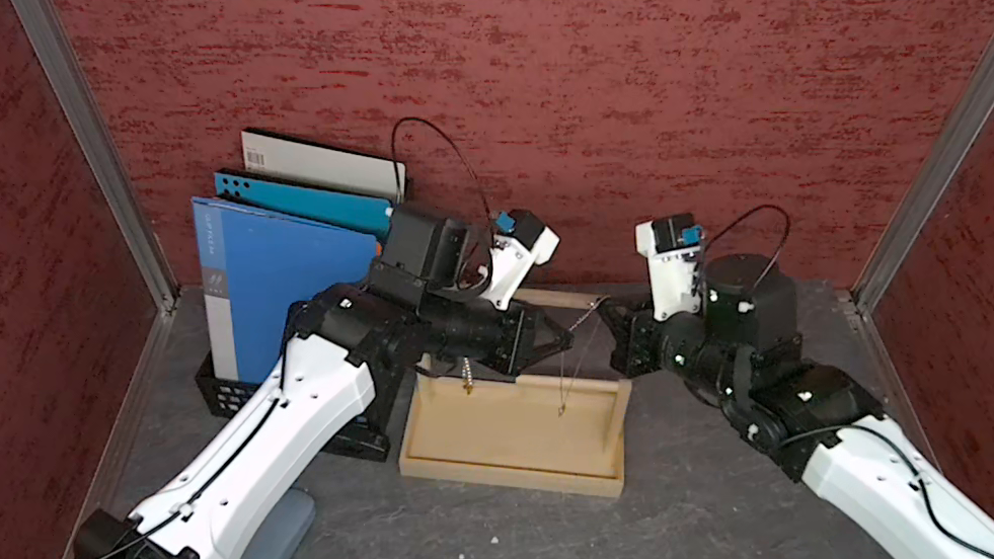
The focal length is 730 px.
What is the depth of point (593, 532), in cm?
95.9
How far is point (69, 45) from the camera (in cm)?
93.3
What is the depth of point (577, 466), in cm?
101.7
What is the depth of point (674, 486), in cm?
100.7
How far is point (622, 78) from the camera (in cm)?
97.0
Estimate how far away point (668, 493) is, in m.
1.000
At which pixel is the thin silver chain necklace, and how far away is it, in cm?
(564, 385), 93.4 cm
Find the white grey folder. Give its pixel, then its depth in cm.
(293, 160), 100.8 cm
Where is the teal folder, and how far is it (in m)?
(369, 214), 0.934 m
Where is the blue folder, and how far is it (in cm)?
(250, 257), 90.1 cm
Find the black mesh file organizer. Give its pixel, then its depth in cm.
(364, 437), 102.5 cm
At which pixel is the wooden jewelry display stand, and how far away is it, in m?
(563, 434), 1.045 m
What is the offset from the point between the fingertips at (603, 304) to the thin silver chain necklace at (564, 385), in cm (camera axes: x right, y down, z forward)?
-2.2, 9.0, 16.9
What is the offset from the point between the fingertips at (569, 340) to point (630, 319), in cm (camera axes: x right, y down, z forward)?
4.5, -1.7, -8.2
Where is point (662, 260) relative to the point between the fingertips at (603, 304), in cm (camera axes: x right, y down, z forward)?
3.8, -3.2, -9.8
